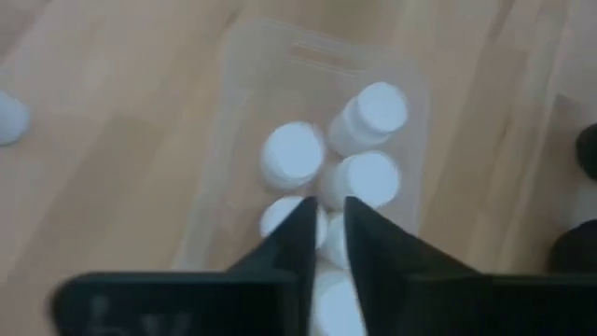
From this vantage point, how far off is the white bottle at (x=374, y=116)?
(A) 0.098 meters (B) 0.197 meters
(B)
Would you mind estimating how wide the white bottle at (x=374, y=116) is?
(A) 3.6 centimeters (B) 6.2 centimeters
(A)
